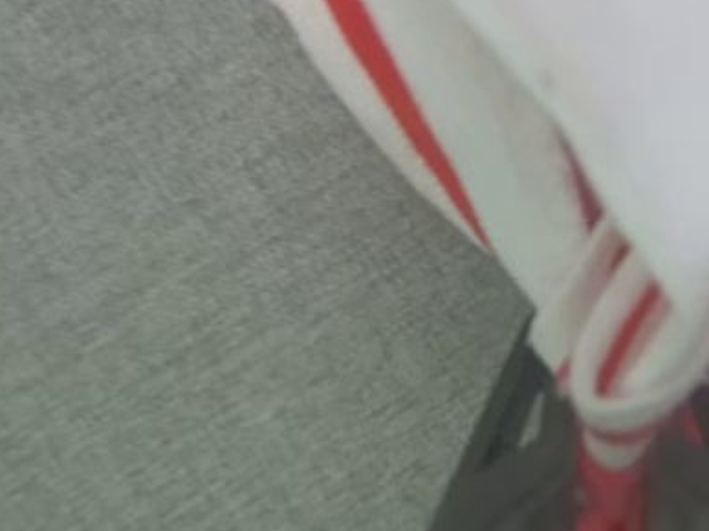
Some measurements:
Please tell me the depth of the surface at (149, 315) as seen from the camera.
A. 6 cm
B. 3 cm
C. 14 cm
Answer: C
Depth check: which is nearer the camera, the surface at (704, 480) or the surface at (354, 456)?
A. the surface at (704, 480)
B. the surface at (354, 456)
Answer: A
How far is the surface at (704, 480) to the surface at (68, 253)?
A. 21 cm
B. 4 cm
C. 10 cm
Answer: C
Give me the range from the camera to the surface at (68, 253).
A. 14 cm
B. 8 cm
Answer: A
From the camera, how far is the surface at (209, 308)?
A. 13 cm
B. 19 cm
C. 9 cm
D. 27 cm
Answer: A
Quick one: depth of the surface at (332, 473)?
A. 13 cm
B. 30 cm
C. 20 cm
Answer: A
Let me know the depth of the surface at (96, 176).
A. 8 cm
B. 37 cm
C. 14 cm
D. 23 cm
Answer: C
